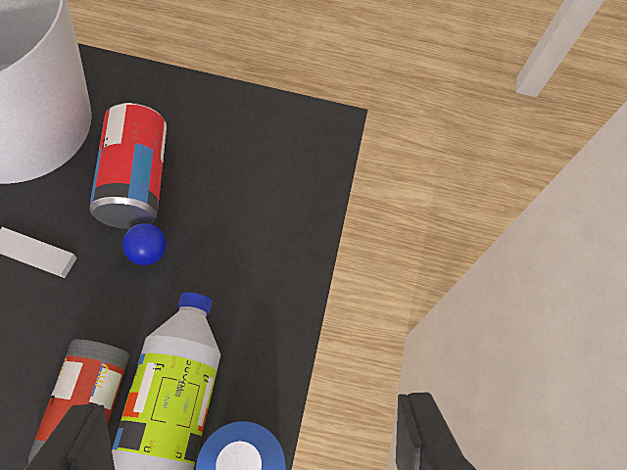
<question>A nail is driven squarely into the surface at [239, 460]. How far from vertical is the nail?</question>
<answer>Approx. 0 degrees.</answer>
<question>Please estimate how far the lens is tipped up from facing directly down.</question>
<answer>Approx. 26 degrees.</answer>
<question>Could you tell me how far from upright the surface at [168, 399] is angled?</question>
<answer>Approx. 82 degrees.</answer>
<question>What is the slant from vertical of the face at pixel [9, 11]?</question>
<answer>Approx. 8 degrees.</answer>
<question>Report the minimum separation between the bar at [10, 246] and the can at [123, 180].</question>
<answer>Approx. 4.2 centimeters.</answer>
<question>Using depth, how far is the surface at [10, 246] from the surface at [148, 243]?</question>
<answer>Approx. 14.6 centimeters.</answer>
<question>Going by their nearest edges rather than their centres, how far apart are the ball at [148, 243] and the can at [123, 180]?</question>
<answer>Approx. 0.4 centimeters.</answer>
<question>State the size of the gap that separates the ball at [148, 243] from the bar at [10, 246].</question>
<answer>Approx. 5.2 centimeters.</answer>
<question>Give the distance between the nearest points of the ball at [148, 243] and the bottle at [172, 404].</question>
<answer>Approx. 5.3 centimeters.</answer>
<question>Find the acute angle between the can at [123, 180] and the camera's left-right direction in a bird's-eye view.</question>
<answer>Approx. 88 degrees.</answer>
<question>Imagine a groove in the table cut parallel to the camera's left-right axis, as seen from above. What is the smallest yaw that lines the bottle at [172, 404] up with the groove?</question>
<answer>Approx. 81 degrees.</answer>
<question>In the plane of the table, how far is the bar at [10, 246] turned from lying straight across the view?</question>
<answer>Approx. 20 degrees.</answer>
